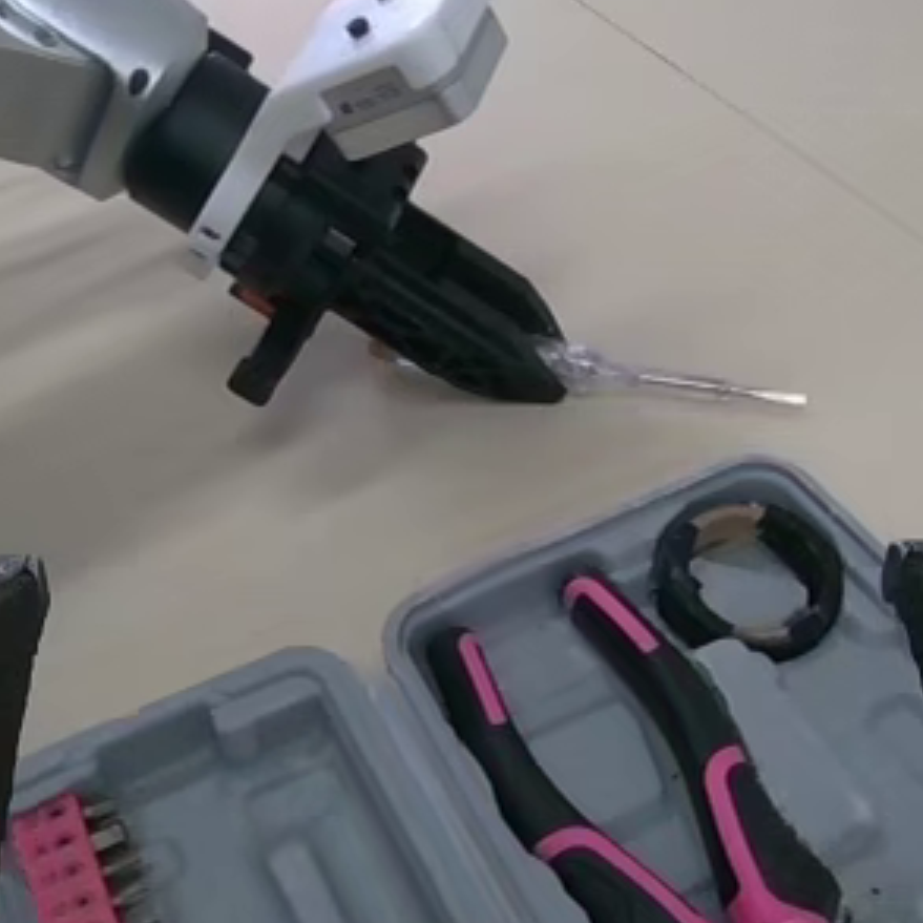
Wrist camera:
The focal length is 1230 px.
Input: Find the true width of the black tape roll near [713, 527].
Output: 5 centimeters
Input: Need depth of the black tape roll near [713, 527] from the camera.
Output: 31 centimeters
